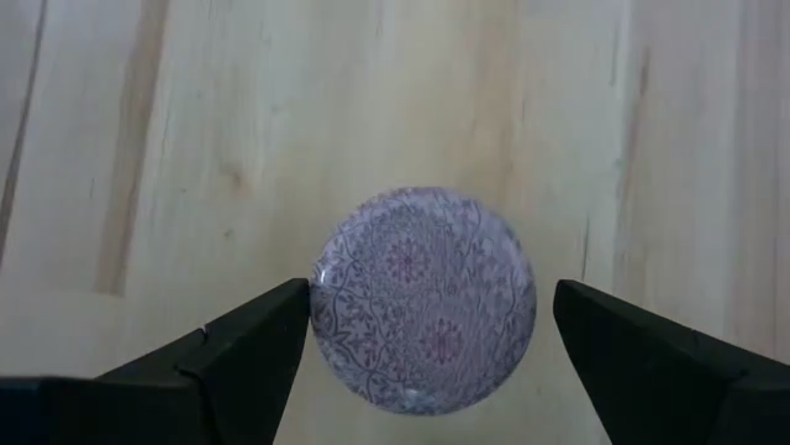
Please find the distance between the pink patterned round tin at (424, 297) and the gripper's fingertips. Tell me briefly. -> Approximately 0.007 m.
